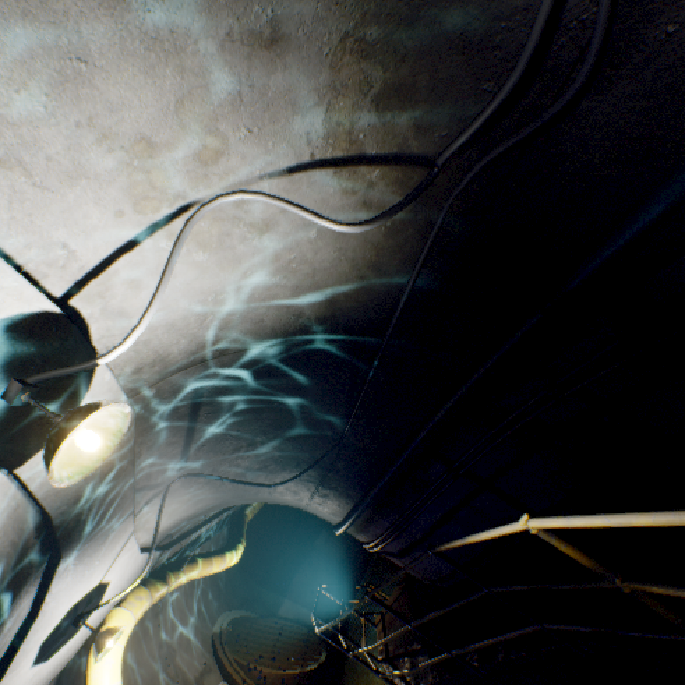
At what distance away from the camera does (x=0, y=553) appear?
277 cm

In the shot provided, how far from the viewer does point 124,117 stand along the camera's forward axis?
1.80 m

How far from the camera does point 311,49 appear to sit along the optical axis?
1808 millimetres

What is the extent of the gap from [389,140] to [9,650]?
537cm

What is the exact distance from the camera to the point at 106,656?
529 centimetres

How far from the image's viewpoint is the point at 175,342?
3309mm

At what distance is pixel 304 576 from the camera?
587 inches

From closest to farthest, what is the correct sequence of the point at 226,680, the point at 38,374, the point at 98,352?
1. the point at 38,374
2. the point at 98,352
3. the point at 226,680

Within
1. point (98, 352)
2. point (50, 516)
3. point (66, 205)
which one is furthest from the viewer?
point (50, 516)

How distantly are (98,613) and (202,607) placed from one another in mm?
5199

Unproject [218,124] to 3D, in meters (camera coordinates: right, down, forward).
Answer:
(-0.54, -0.93, 2.00)

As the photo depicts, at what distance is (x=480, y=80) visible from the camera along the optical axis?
1922 millimetres

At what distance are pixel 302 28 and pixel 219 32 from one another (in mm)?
297

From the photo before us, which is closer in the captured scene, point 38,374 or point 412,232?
point 38,374

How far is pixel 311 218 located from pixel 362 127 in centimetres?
46

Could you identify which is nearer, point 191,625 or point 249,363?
point 249,363

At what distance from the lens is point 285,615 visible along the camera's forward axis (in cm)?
1266

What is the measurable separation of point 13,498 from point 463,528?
4.47 m

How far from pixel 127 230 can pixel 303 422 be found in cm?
313

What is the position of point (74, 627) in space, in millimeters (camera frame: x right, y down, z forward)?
(-3164, 3362, 4892)

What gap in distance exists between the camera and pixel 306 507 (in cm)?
661

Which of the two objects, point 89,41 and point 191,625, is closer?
point 89,41

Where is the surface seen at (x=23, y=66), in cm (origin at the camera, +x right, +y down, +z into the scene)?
(-103, -88, 148)
